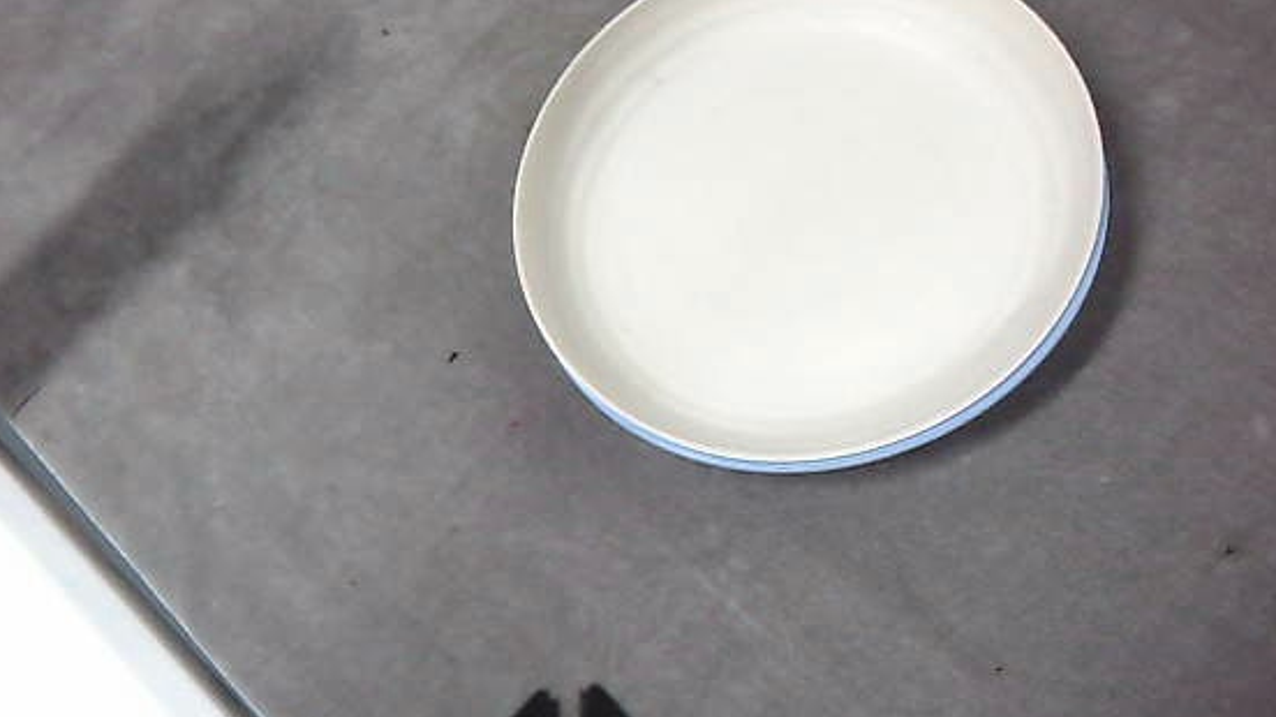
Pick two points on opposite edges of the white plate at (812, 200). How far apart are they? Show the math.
True size ≈ 20.1 cm
Edges: (522, 285), (1099, 127)
Apparent size = √((1099 - 522)² + (285 - 127)²) = 598 px
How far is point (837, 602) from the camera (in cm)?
34.4
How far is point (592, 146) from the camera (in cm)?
41.6
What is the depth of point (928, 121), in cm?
38.6
